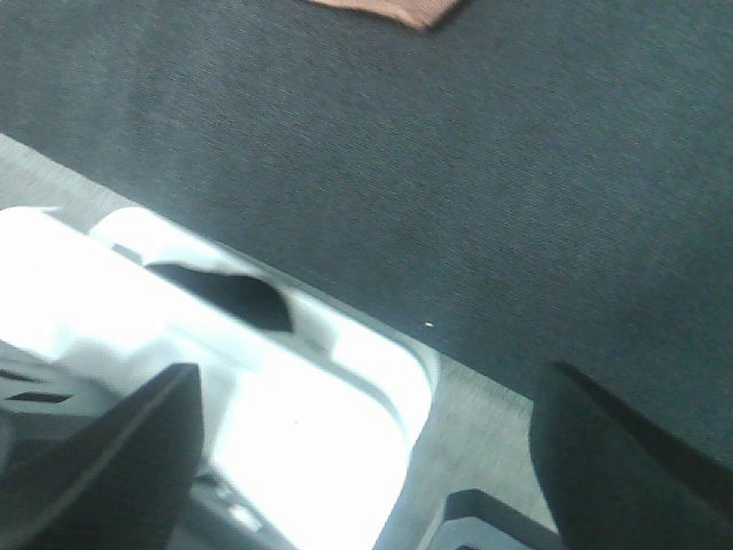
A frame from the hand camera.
Q1. State how much farther from the camera the surface at (695,320) is than the surface at (574,501).
A. 6 in
B. 13 in
C. 26 in
D. 3 in
A1. A.

Q2. is the surface at (599,144) behind the surface at (94,142) depth-wise
A. Yes
B. No
A2. B.

Q3. How much further away from here is the surface at (215,53) than the surface at (652,122)?
A. 9 in
B. 4 in
C. 2 in
A3. C.

